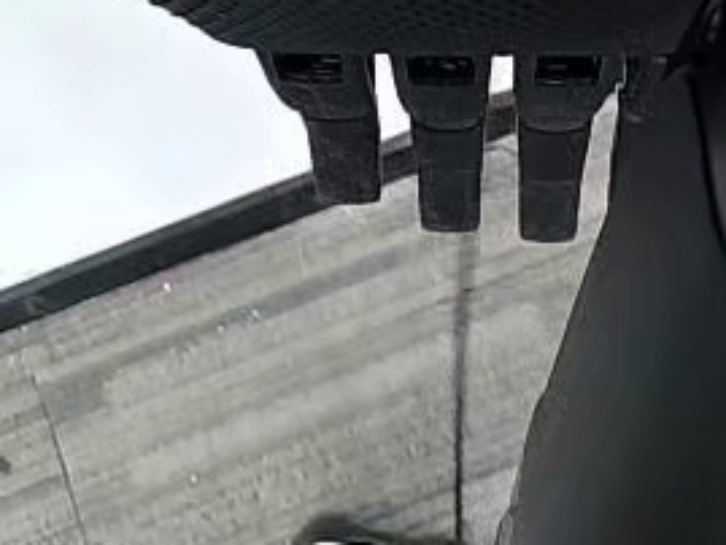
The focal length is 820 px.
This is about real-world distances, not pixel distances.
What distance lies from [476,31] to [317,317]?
54.7cm

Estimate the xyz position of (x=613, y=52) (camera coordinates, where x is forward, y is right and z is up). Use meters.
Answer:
(0.084, 0.027, 0.024)

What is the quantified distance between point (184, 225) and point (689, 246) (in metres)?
0.601

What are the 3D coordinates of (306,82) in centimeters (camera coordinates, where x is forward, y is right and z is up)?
(11.9, -0.8, 2.7)

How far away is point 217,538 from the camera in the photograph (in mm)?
624

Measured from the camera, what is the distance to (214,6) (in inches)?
3.36

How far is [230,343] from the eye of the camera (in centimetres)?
63.7

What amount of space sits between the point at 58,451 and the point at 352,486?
8.36 inches

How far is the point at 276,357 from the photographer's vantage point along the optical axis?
629mm

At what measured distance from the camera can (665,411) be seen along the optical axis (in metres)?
0.067

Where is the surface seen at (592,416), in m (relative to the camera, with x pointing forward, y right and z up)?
(0.075, 0.021, -0.014)

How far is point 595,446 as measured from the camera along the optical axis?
0.247 ft

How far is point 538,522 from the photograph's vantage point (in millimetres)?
85

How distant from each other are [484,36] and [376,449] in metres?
0.545

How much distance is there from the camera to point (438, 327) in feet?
1.993

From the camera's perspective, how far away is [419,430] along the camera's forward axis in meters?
0.604
